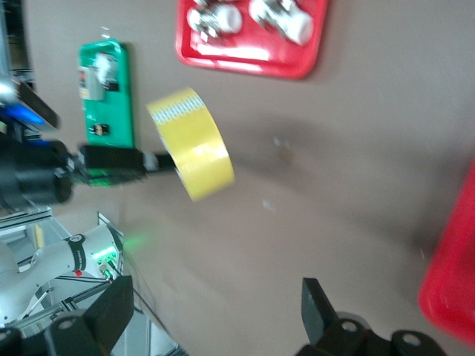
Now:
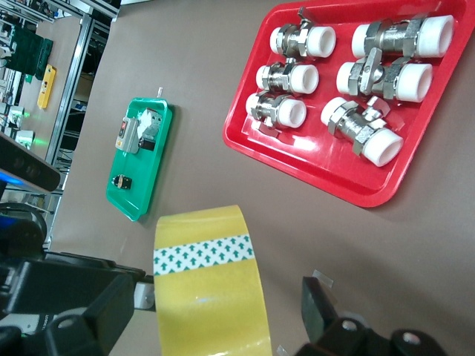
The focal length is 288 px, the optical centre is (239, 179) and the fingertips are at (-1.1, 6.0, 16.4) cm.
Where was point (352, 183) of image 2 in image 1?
[285, 63]
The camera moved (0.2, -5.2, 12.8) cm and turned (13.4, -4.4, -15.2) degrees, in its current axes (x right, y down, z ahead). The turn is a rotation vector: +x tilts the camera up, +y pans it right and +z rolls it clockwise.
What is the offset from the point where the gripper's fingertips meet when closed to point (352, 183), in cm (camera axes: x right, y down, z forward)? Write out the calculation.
In image 1: (285, 63)
Lens distortion: small
Corrected for the turn = (285, 63) rotated by (-13.4, 4.4, 15.2) degrees = (324, 152)
Parallax in y = 152 - 183 = -31 px
Pixels from centre = 152 - 179 = -27 px
Depth = (focal length * move down - pixels from centre * move ahead) / parallax = (288 * (-5.2) - (-27) * 12.8) / (-31) = (-1497.6 - (-345.6)) / (-31) = -1152 / (-31) = 37.2 cm
Right of the camera = (x - centre x) * depth / focal length = (352 - 239) * 37.2 / 288 = 14.6 cm
Down from the camera = (y - centre y) * depth / focal length = (183 - 179) * 37.2 / 288 = 0.5 cm
From the fingertips = (right, down, depth) - fingertips = (14.6, 0.5, 37.2) - (-1.1, 6.0, 16.4) = (15.7, -5.5, 20.8) cm
Is that point where the fingertips would close? no
